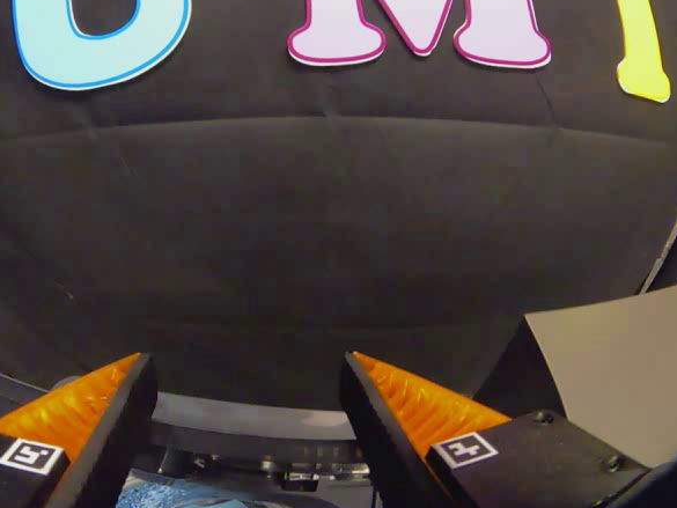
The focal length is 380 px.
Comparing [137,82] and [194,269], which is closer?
[137,82]

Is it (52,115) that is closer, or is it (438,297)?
(52,115)

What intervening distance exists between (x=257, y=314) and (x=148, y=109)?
40.1 centimetres

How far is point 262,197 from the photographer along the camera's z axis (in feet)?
1.610

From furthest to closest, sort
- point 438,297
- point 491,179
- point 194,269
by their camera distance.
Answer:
point 438,297, point 194,269, point 491,179

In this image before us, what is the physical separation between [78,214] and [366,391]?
1.830ft

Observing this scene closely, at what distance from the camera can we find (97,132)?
0.415 m

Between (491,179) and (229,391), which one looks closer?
(491,179)

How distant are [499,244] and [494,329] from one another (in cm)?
21.5

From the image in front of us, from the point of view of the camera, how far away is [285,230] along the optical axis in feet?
1.711

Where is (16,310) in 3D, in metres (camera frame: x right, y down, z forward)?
(-0.689, 0.175, 0.608)

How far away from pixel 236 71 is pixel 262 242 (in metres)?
0.271

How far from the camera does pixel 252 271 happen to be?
1.833 ft

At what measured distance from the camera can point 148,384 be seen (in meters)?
0.127

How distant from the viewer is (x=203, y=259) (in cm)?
54.4

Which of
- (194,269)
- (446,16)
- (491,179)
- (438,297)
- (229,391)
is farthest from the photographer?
(229,391)

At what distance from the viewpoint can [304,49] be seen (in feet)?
1.261

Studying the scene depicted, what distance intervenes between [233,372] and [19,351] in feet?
1.826

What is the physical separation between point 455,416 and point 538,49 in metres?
0.517

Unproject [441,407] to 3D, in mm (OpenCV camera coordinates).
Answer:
(35, 56, 110)

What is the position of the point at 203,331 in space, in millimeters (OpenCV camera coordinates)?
(-233, 164, 634)

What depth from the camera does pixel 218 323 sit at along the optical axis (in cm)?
62.2

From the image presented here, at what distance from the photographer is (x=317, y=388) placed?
740 millimetres
